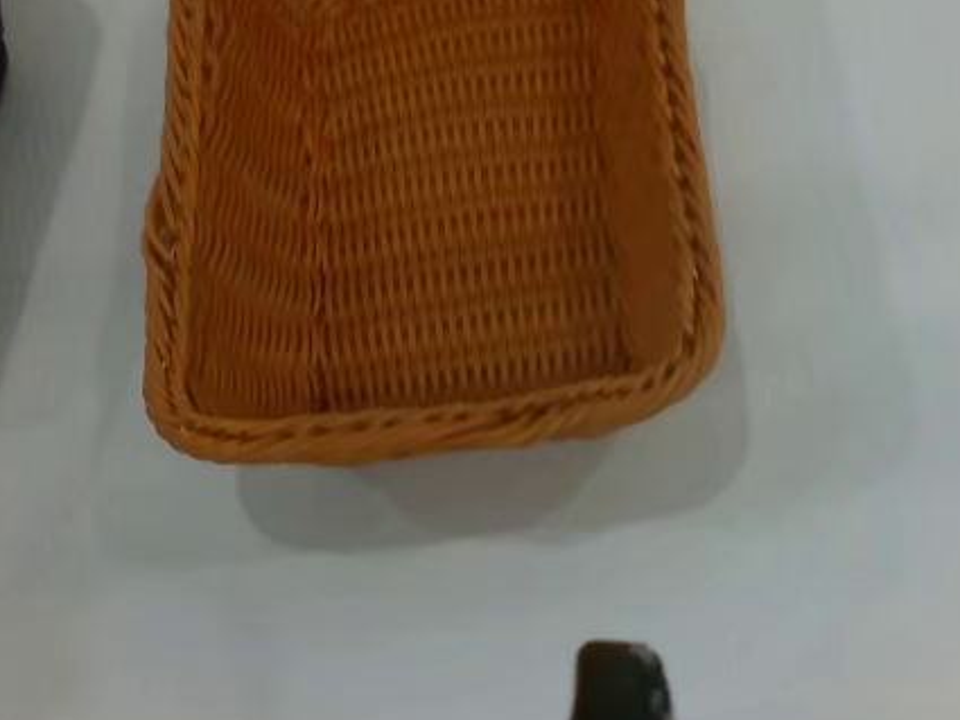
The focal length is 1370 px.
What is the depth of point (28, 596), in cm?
53.5
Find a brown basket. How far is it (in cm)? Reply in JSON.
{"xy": [430, 222], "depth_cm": 57.1}
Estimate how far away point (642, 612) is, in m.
0.49
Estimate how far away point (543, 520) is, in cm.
51.1
